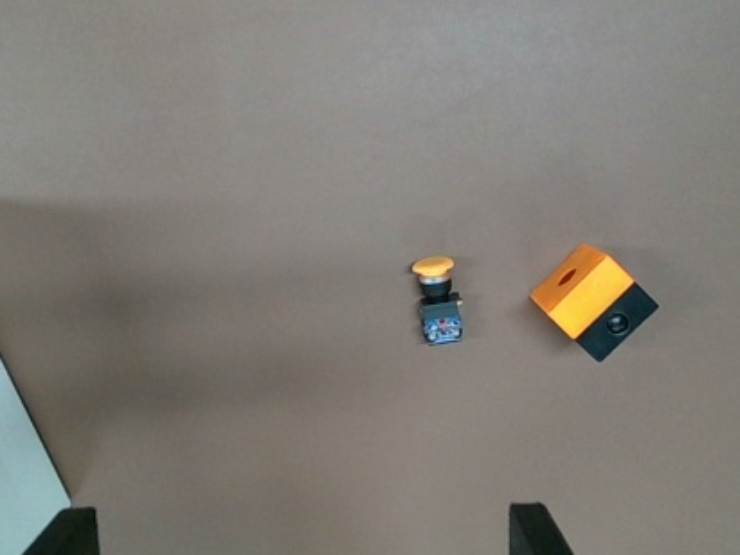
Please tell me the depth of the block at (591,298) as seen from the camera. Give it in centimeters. I'd say 58.6 centimeters.
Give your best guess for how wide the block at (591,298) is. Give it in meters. My estimate is 0.086 meters.
